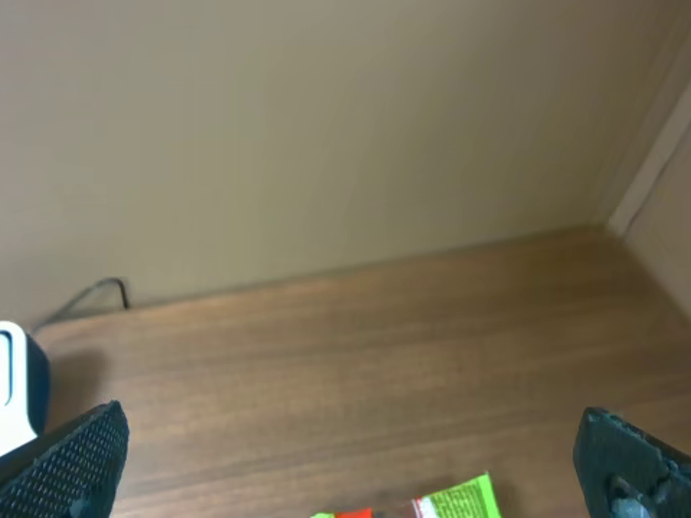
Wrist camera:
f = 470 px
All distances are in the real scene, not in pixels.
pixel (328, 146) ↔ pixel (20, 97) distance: 27.1 centimetres
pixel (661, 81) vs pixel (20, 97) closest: pixel (20, 97)
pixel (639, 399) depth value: 51.2 centimetres
